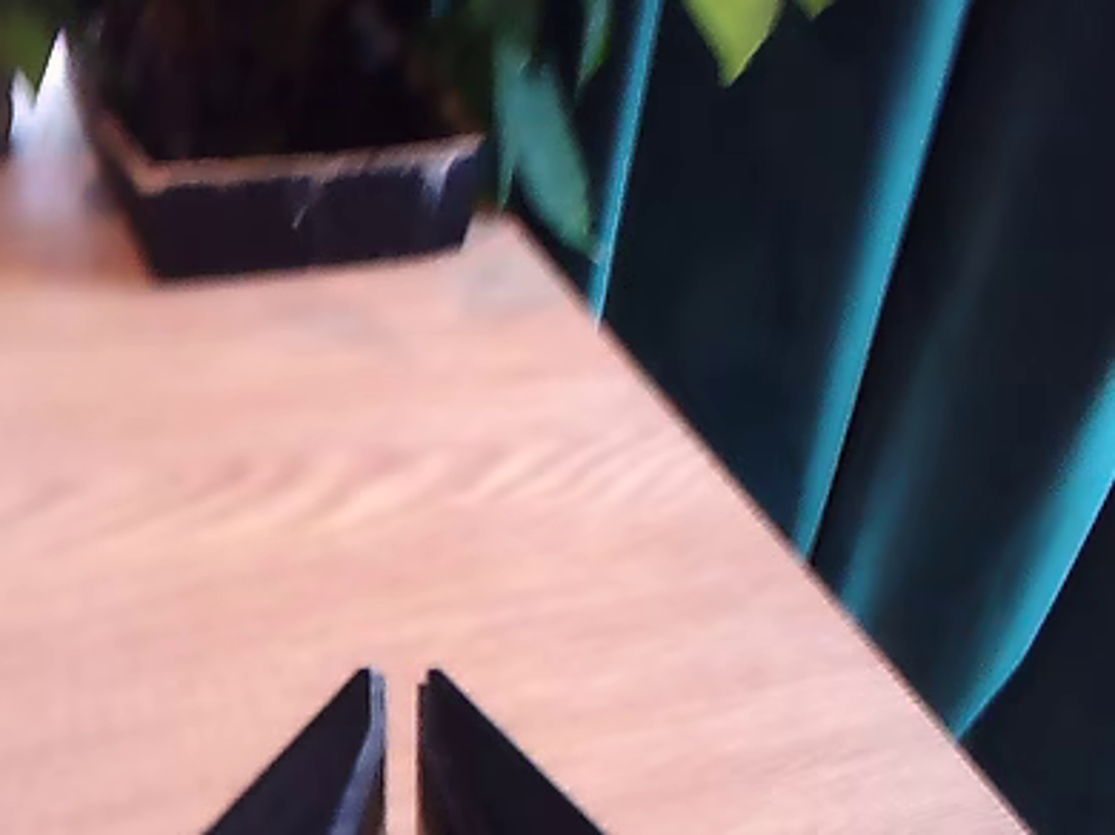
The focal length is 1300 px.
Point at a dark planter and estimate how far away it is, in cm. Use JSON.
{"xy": [218, 215], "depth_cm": 42.7}
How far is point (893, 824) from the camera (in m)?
0.273
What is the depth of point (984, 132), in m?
0.589
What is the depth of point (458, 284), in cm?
45.2
